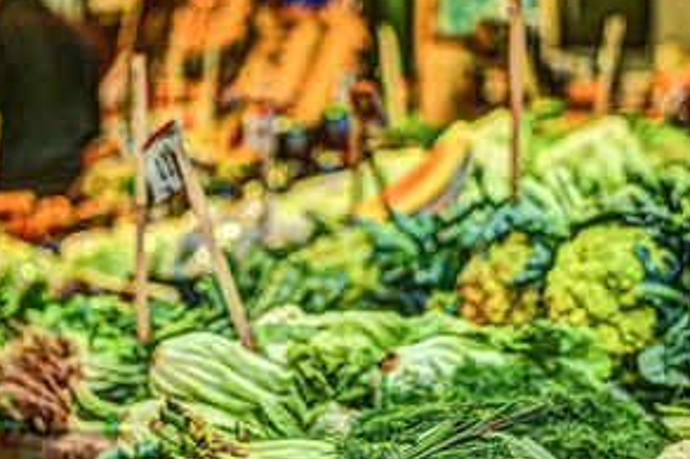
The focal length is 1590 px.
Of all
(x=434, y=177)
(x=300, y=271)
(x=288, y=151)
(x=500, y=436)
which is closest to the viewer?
(x=500, y=436)

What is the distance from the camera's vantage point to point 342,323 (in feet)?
13.3

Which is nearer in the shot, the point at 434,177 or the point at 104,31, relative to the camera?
the point at 434,177

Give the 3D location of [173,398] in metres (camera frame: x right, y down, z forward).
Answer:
(-0.42, 0.41, 3.87)

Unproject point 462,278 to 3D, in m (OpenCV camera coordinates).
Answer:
(0.32, 0.13, 4.25)

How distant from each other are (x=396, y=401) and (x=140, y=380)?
3.36 feet

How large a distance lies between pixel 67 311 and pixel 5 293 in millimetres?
543

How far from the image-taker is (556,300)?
387cm

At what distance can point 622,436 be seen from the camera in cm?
297

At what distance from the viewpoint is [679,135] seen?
530 centimetres

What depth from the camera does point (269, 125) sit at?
21.7 feet

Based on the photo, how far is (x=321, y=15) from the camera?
30.5 ft

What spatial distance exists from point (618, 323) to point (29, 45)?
597cm

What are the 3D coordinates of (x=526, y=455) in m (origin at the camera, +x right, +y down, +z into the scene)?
(0.32, 0.40, 2.77)

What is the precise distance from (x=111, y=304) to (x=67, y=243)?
219cm

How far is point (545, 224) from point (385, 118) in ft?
7.59

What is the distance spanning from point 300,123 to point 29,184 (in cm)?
225

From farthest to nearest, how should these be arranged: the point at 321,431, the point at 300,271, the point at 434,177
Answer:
the point at 434,177, the point at 300,271, the point at 321,431

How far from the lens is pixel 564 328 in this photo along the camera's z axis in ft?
12.0

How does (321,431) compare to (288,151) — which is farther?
(288,151)

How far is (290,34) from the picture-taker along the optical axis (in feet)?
30.9

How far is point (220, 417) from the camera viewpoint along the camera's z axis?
3.65 metres
